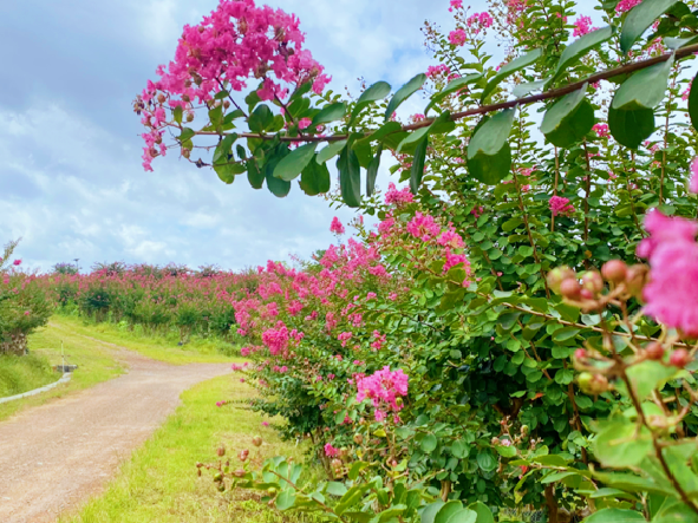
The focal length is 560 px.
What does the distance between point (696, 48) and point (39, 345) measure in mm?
14647

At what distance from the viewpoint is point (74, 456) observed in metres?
5.19

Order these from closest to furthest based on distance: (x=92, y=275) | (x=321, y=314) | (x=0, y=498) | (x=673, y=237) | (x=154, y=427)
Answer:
(x=673, y=237) < (x=0, y=498) < (x=321, y=314) < (x=154, y=427) < (x=92, y=275)

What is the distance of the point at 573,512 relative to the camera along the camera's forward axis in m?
2.39

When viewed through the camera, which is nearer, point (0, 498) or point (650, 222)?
point (650, 222)

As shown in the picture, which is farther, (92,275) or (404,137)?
(92,275)

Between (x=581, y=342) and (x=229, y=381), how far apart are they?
854cm

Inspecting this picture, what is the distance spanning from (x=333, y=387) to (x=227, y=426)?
3.52 m

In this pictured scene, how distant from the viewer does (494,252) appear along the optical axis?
7.61 ft

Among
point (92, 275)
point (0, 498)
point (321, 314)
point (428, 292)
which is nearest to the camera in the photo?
point (428, 292)

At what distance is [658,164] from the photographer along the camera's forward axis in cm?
223

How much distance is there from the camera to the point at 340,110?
118cm

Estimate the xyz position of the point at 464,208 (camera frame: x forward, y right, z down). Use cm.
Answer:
(256, 53, -24)

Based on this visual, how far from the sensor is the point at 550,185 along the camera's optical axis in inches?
103

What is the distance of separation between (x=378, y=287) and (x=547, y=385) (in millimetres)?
2804

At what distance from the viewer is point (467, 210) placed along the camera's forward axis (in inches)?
100

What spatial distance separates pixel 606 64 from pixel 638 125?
5.52 ft

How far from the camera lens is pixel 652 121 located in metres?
0.85

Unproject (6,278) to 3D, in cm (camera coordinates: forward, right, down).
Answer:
(1059, -641, 32)

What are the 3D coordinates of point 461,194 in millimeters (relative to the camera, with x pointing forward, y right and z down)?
(2643, 527, -314)

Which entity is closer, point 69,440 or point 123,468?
point 123,468

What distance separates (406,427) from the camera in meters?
1.99

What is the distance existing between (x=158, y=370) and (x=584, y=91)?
40.5 feet
